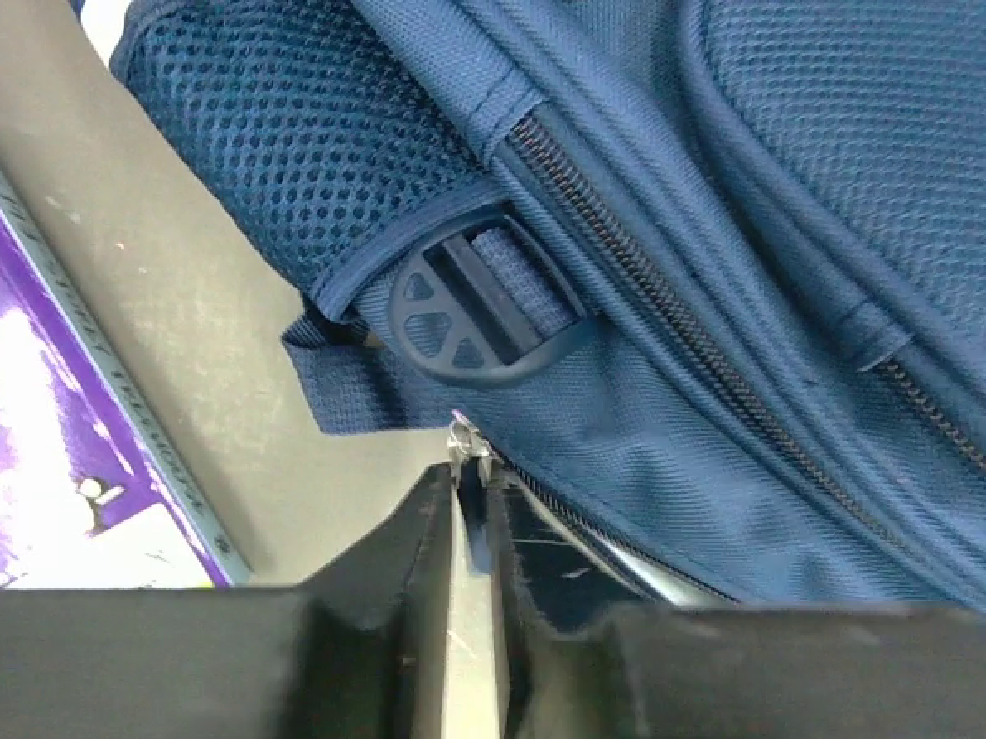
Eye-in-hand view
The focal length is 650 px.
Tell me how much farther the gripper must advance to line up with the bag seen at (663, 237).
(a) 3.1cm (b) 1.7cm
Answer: b
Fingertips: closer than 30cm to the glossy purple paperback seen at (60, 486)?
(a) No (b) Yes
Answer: b
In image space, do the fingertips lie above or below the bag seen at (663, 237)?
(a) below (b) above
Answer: a
